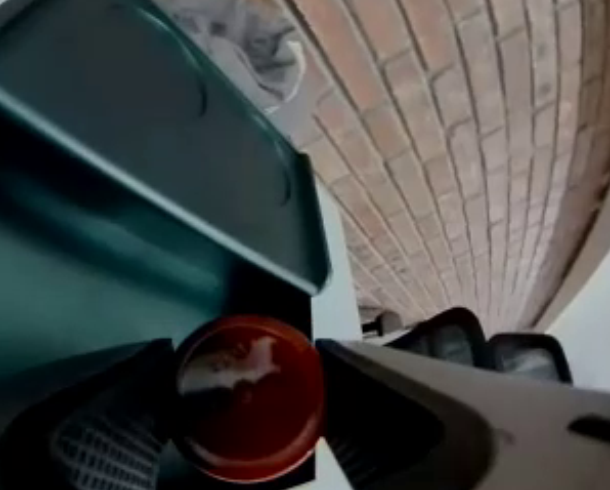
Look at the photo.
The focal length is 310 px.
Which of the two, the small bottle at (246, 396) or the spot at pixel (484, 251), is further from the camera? spot at pixel (484, 251)
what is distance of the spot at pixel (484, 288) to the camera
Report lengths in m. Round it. 1.30
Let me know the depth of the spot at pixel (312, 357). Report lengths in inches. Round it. 4
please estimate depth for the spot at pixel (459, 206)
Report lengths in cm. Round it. 73
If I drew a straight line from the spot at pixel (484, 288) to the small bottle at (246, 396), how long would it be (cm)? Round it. 145
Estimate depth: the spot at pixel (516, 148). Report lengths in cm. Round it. 58
